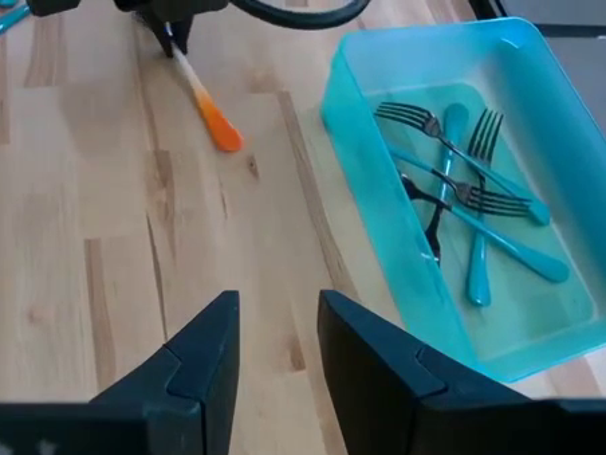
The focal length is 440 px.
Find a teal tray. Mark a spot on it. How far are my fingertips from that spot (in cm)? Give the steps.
Where the fingertips would meet: at (287, 314), depth ~ 10.9 cm
Teal tray: at (480, 65), depth ~ 39.4 cm
Forward = object depth - fingertip depth = 39.4 - 10.9 = 28.5 cm
Right of the fingertips ~ 20.4 cm
Down from the fingertips ~ -17.7 cm
Straight-line distance = sqrt(forward**2 + right**2 + down**2) = sqrt(28.5**2 + 20.4**2 + (-17.7)**2) = 39.3 cm
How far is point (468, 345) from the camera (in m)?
0.251
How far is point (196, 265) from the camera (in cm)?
30.0
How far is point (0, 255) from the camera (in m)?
0.279
